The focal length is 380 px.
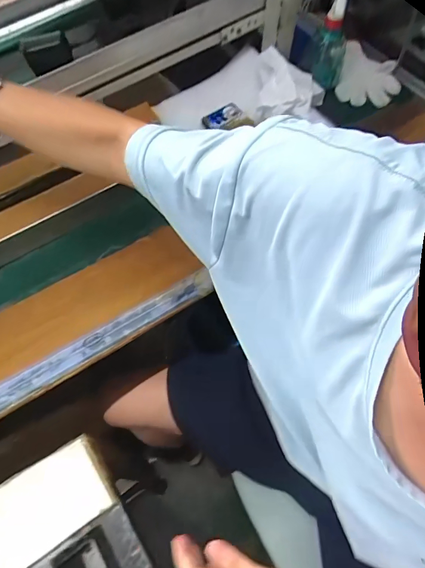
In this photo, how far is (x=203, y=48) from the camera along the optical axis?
2.001 feet

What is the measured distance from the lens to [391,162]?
225mm

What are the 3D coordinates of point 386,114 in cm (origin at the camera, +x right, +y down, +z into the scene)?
(30.8, -30.0, 67.3)

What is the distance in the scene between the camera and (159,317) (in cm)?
53.9

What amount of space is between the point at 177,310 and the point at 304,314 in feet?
0.931

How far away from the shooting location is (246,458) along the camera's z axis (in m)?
0.617

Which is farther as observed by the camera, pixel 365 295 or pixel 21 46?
pixel 21 46

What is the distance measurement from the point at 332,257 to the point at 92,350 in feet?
1.236

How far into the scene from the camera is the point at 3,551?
0.480m

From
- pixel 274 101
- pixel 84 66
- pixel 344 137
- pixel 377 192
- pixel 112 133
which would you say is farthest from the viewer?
pixel 274 101

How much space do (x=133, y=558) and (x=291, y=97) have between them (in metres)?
0.692

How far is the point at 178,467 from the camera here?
3.614 feet

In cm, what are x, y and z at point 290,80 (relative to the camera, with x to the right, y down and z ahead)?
(12.8, -33.5, 62.7)

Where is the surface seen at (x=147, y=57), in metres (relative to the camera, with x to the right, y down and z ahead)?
(-0.096, -0.336, 0.564)

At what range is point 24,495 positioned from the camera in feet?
1.678

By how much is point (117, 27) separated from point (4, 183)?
34.7 centimetres

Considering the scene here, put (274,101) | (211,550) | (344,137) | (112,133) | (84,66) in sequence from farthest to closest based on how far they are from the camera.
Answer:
1. (274,101)
2. (84,66)
3. (112,133)
4. (211,550)
5. (344,137)

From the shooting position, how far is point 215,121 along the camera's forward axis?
2.184 feet

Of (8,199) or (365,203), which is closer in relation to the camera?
(365,203)

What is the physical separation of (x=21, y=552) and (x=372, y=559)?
1.384ft

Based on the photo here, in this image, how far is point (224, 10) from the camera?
556mm

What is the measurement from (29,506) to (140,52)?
64.8 cm

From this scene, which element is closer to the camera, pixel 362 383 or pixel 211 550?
pixel 362 383
